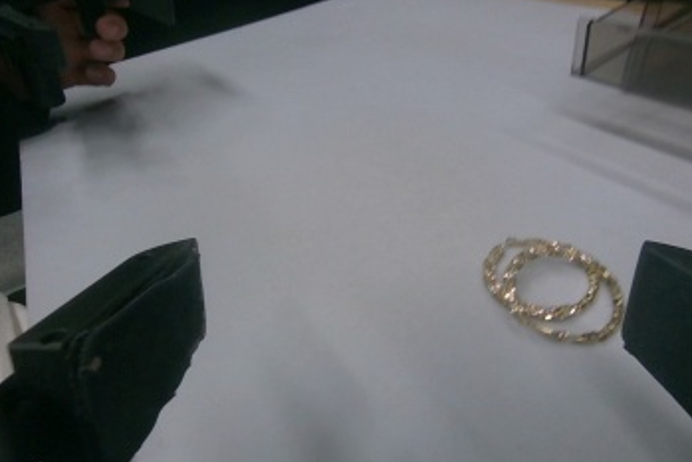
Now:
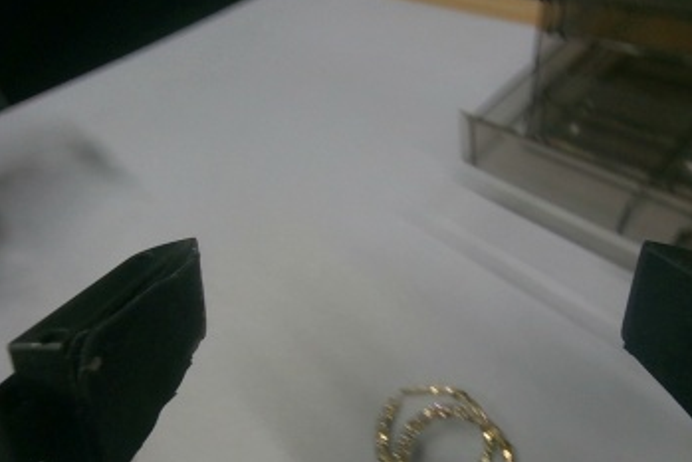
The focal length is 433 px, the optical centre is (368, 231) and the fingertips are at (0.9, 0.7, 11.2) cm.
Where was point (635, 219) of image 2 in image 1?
out of view
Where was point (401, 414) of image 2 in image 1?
[505, 258]
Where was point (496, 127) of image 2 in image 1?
[612, 25]
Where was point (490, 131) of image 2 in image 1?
[605, 31]
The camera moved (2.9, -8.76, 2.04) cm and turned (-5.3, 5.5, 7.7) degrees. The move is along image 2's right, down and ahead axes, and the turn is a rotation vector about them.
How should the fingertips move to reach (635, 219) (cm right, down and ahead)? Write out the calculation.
Same point in image 1: out of view, so can't triangulate
Depth by eye ≈ 16.4 cm
Right of the camera = (x − centre x) × depth / focal length = (635 − 368) × 16.4 / 433 = 10.1 cm
Down from the camera = (y − centre y) × depth / focal length = (219 − 231) × 16.4 / 433 = -0.5 cm
Offset = (right, down, depth) − fingertips = (10.1, -0.5, 16.4) − (0.9, 0.7, 11.2) = (9.2, -1.2, 5.2) cm
Between the fingers? no
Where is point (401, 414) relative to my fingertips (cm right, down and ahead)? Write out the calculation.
Same point in image 1: (505, 258)
Lens distortion: small
Without the rotation = (505, 258) rotated by (5.3, -5.5, -7.7) degrees = (460, 202)
Parallax in y = 202 − 414 = -212 px
Pixels from centre = 202 − 231 = -29 px
Depth = (focal length × move down − pixels from centre × move ahead) / parallax = (433 × (-8.76) − (-29) × 2.04) / (-212) = (-3793.08 − (-59.16)) / (-212) = -3733.92 / (-212) = 17.6 cm
Right of the camera = (x − centre x) × depth / focal length = (401 − 368) × 17.6 / 433 = 1.3 cm
Down from the camera = (y − centre y) × depth / focal length = (414 − 231) × 17.6 / 433 = 7.4 cm
Offset = (right, down, depth) − fingertips = (1.3, 7.4, 17.6) − (0.9, 0.7, 11.2) = (0.4, 6.7, 6.4) cm
Between the fingers? no
